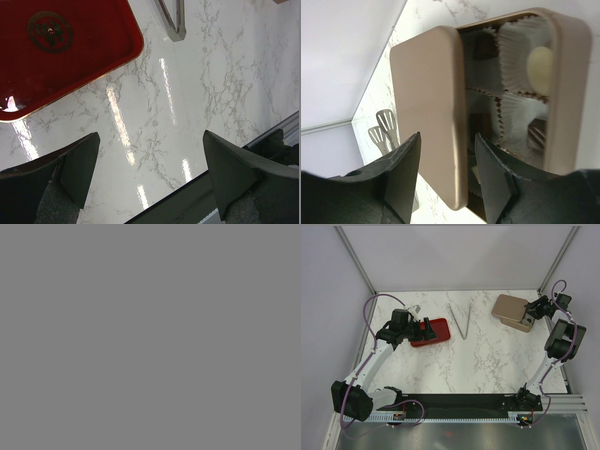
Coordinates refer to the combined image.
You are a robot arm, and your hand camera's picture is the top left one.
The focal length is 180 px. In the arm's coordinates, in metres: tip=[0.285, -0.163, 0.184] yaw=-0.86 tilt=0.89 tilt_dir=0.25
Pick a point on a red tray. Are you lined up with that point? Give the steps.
Red tray: at (61, 56)
Spot straight below the gripper: (100, 114)
Gap right in the picture ≈ -0.055 m
Gap up in the picture ≈ 0.088 m
Picture right, in the arm's axes = (cos(yaw), sin(yaw)) = (cos(-0.86), sin(-0.86)) = (0.652, -0.758)
Picture up, in the arm's axes = (-sin(yaw), cos(yaw)) = (0.758, 0.652)
Move = gap right * picture right + gap up * picture up = -0.055 * (0.652, -0.758) + 0.088 * (0.758, 0.652) = (0.031, 0.099) m
New position = tip + move = (0.285, -0.163) + (0.031, 0.099) = (0.316, -0.064) m
Length of the move = sqrt(0.031^2 + 0.099^2) = 0.104 m
Lined up (within 0.02 m)? 0.104 >= 0.02, so no
